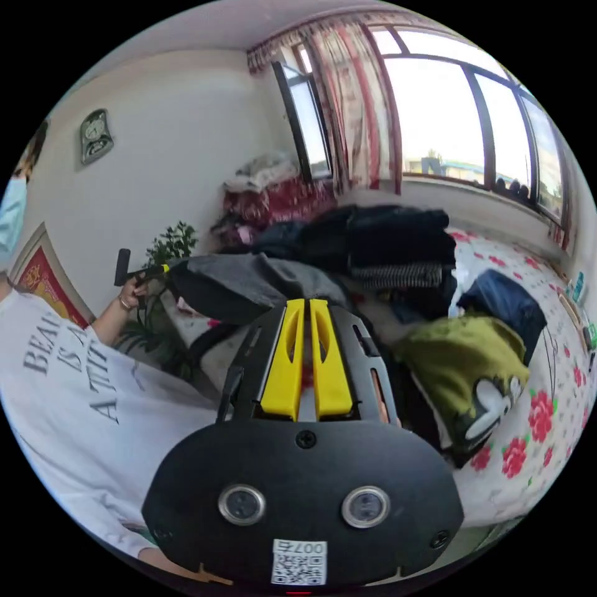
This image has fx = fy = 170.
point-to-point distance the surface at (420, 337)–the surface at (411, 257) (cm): 30
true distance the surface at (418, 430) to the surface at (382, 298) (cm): 53
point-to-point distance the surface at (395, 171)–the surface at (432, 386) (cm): 181
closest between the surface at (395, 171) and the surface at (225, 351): surface at (225, 351)
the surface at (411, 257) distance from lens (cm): 51
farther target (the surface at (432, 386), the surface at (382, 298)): surface at (382, 298)
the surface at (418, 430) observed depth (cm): 31
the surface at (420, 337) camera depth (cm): 35
